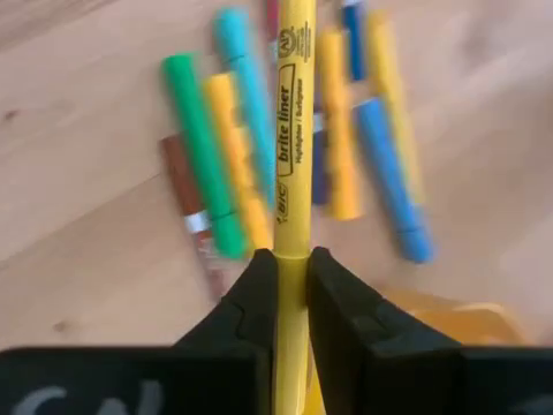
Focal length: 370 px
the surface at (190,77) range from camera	20.4 cm
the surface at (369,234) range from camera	27.3 cm
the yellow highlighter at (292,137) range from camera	10.2 cm
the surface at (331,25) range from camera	23.9 cm
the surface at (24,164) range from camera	19.0 cm
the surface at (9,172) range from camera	18.8 cm
